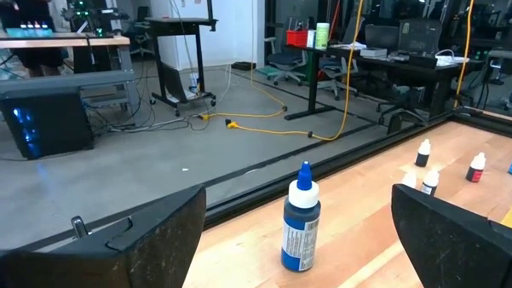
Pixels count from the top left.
How far the fingers are from the blue-capped bottle @ (302, 204)?
13.8 cm

